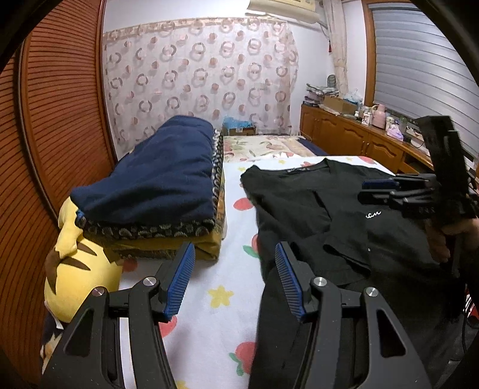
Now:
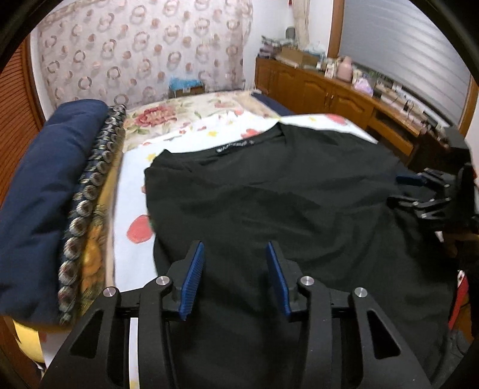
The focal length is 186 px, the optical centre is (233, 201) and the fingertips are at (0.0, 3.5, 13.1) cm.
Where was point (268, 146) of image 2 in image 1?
[319, 173]
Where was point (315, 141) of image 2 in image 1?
[350, 172]
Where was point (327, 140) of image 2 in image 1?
[359, 172]
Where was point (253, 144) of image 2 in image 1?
[309, 170]
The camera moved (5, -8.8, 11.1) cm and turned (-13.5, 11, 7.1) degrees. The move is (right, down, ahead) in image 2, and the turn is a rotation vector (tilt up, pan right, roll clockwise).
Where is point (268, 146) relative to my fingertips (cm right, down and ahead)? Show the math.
Match in image 1: (319, 173)
Lens distortion: too large to triangulate
Depth ≈ 25.5 cm
Right of the camera ≈ 5.1 cm
Down from the camera ≈ -7.9 cm
From the fingertips = (right, down, depth) - fingertips = (5.1, -7.9, 25.5) - (0.0, 3.5, 13.1) = (5.1, -11.4, 12.4) cm
Between the fingers? no
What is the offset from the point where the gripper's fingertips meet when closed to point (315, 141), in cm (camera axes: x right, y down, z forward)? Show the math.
Match in image 1: (350, 172)
Lens distortion: too large to triangulate
Depth ≈ 26.9 cm
Right of the camera ≈ 13.2 cm
Down from the camera ≈ -9.6 cm
From the fingertips = (right, down, depth) - fingertips = (13.2, -9.6, 26.9) - (0.0, 3.5, 13.1) = (13.2, -13.1, 13.8) cm
Between the fingers? no
